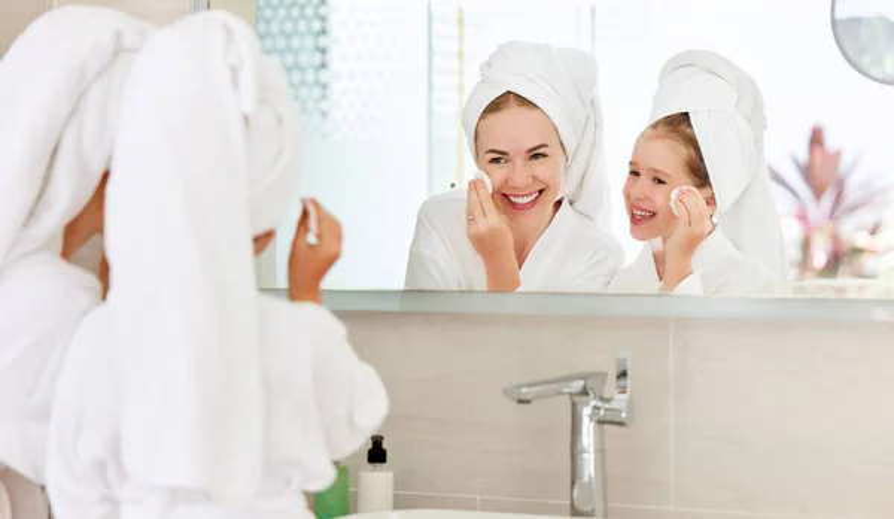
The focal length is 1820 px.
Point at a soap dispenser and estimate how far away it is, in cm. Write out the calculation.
Position in the image: (376, 480)
Edge pixels: (374, 510), (377, 434)
Size in pixels = √((377 − 374)² + (510 − 434)²) = 76 px
True size ≈ 13.0 cm
Distance = focal length × true size / size in pixels = 1820 × 13.0 / 76 = 311.3 cm
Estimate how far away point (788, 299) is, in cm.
302.0
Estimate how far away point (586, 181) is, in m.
3.100
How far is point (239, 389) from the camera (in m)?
2.248
